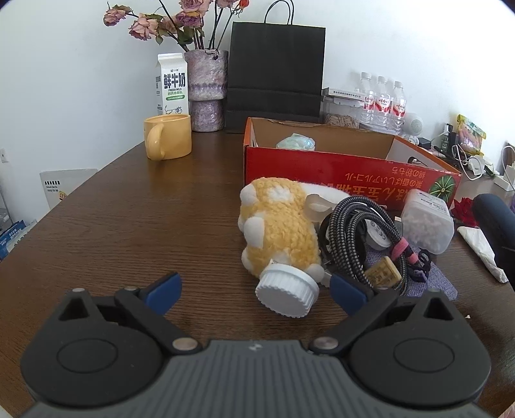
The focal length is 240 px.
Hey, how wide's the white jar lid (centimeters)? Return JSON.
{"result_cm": 3.8}
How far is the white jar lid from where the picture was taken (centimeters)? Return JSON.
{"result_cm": 13.6}
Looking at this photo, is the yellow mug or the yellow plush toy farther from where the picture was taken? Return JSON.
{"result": "yellow mug"}
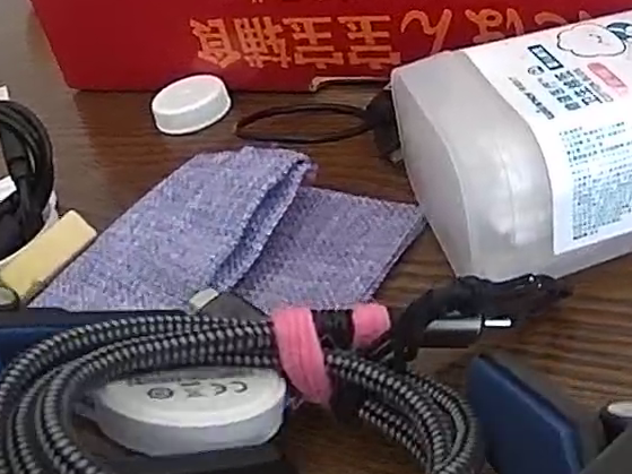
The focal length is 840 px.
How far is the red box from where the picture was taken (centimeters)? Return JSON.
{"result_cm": 26.1}
